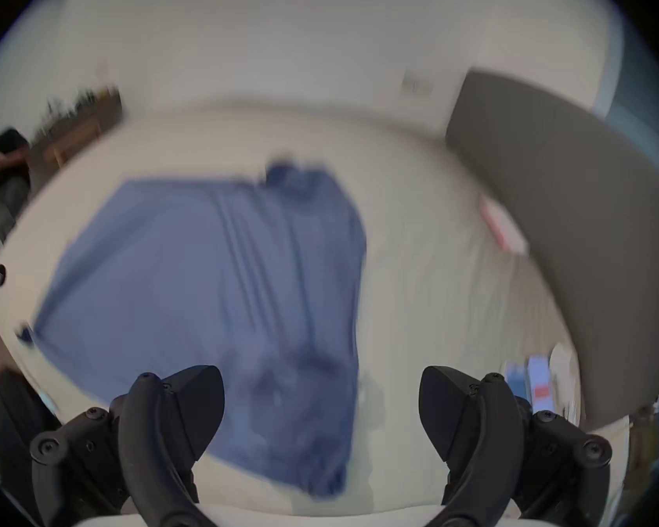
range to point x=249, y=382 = 24.3 cm
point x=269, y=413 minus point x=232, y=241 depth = -15.4 cm
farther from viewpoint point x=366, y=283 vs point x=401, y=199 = point x=401, y=199
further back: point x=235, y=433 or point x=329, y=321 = point x=329, y=321
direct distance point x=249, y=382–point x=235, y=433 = 7.0 cm
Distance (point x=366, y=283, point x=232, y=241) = 24.7 cm
